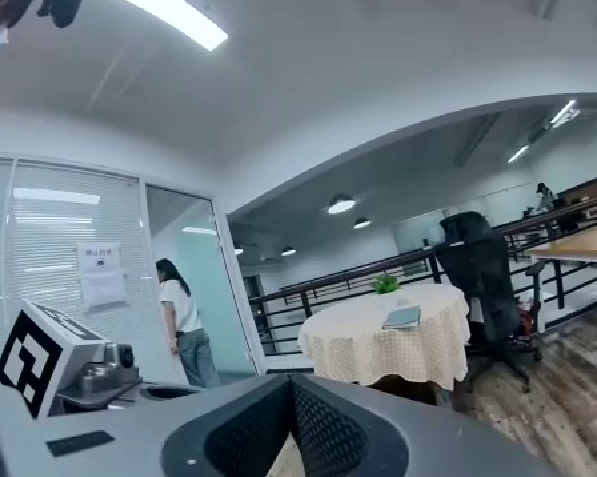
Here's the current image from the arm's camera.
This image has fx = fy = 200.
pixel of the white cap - Not visible
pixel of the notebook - x=403, y=317
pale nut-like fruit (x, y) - No pale nut-like fruit visible
